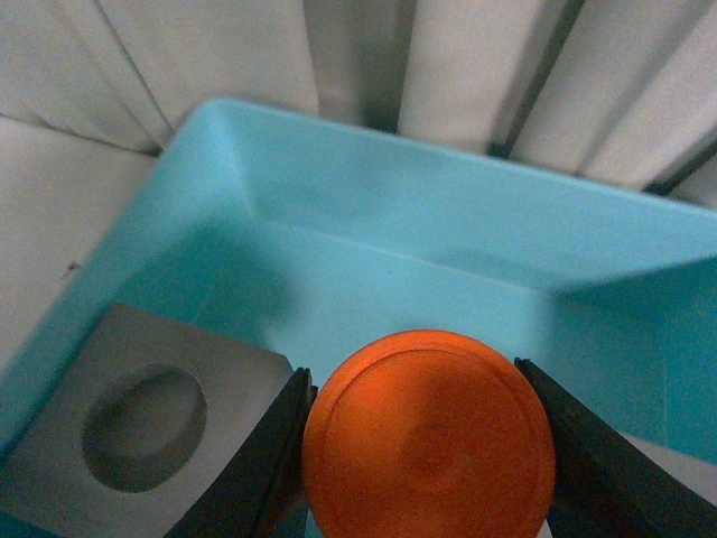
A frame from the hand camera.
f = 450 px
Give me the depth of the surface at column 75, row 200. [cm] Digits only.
36.8

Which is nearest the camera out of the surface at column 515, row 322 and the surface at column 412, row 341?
surface at column 412, row 341

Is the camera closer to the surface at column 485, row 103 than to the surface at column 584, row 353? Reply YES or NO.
YES

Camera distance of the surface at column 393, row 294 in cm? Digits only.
31.2

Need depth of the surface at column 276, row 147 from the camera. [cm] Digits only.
27.7

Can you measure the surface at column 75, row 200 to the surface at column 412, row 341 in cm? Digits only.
38.3

